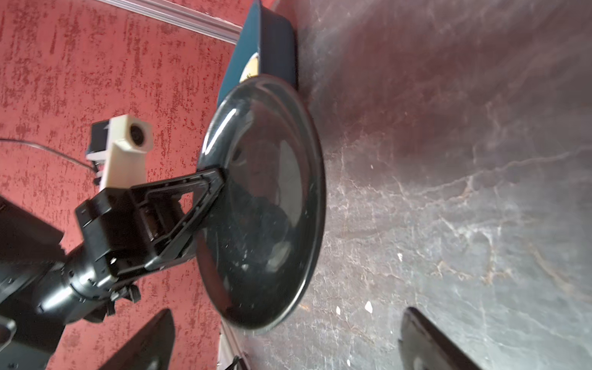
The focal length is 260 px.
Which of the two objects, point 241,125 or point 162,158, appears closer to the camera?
point 241,125

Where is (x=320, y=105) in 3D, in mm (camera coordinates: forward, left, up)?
(341, -32, 99)

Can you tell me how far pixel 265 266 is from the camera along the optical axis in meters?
0.167

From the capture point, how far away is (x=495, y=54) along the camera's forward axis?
0.164 meters

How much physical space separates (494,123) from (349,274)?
0.567 feet

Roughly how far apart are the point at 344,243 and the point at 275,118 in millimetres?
165

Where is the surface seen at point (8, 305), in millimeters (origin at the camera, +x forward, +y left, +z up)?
(205, 241, -94)

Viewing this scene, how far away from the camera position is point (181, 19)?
25.36 inches

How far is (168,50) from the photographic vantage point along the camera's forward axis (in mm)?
652

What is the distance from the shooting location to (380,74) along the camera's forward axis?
0.249 meters

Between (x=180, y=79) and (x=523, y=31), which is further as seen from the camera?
(x=180, y=79)

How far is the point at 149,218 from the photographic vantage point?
0.682 feet

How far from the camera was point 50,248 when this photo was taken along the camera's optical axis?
213mm

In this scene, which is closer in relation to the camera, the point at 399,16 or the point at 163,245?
the point at 163,245

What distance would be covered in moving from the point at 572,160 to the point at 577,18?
66mm

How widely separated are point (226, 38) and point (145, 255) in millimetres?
675

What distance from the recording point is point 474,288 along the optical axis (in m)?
0.166

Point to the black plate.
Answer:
(262, 201)
